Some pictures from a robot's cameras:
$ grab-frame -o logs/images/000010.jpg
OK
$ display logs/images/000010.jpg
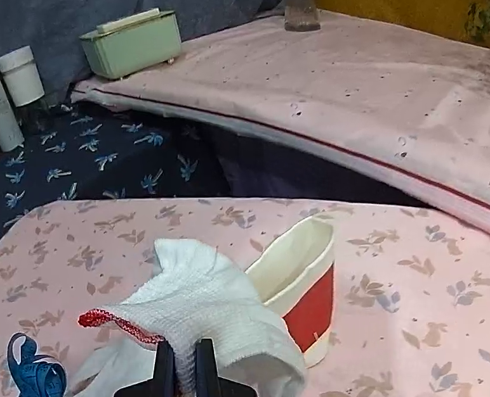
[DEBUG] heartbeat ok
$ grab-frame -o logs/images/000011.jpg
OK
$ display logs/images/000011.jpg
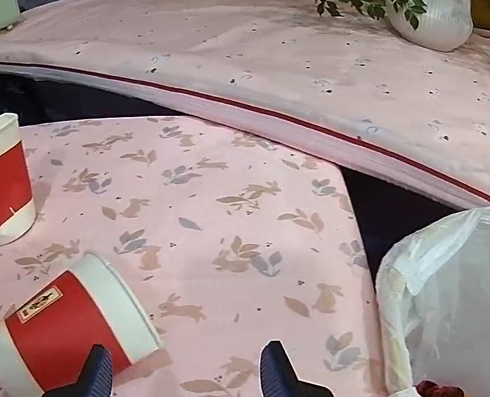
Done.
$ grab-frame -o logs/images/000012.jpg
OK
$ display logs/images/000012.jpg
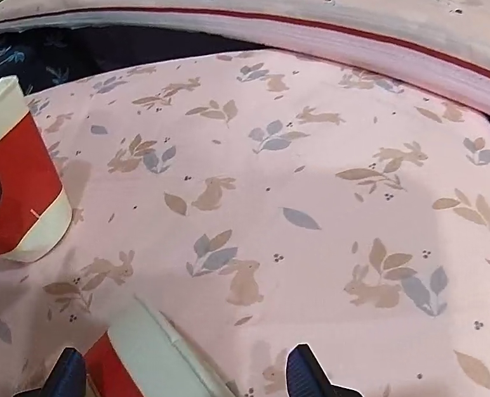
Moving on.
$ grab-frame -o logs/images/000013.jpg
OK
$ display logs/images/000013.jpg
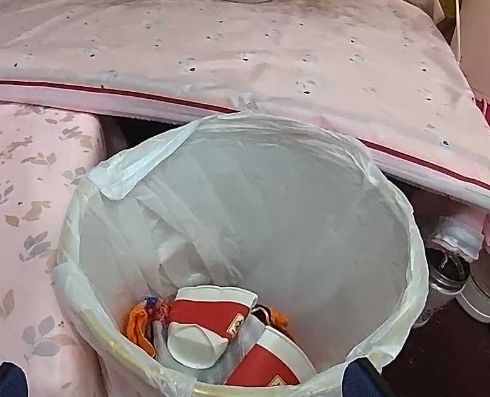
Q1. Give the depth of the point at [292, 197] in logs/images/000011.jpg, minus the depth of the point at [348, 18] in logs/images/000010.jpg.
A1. -28.7 inches

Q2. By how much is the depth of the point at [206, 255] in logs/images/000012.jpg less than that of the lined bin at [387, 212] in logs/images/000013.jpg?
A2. 4.6 inches

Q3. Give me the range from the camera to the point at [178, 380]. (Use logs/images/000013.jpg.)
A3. about 6.7 inches

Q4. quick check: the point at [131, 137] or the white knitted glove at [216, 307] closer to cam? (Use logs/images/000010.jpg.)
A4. the white knitted glove at [216, 307]

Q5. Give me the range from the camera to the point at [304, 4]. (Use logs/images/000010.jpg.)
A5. about 37.7 inches

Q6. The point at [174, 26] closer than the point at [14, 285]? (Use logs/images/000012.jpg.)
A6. nope

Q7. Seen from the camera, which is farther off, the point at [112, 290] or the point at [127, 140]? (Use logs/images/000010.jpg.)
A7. the point at [127, 140]

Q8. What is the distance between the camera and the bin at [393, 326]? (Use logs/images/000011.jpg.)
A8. about 8.0 inches

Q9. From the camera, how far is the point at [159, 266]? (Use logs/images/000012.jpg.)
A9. about 7.2 inches

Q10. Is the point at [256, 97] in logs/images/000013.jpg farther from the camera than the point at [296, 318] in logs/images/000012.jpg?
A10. yep

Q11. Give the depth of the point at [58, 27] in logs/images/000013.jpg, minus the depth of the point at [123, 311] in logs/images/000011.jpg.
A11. 14.0 inches

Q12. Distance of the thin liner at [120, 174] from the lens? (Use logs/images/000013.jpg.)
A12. about 11.6 inches

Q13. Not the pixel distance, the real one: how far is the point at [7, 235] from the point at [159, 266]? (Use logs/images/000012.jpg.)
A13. about 3.4 inches

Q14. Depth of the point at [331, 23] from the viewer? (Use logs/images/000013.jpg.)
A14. about 23.8 inches

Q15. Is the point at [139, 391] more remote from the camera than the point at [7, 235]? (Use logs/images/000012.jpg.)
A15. nope

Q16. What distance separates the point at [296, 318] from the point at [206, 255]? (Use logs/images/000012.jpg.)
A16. about 2.1 inches

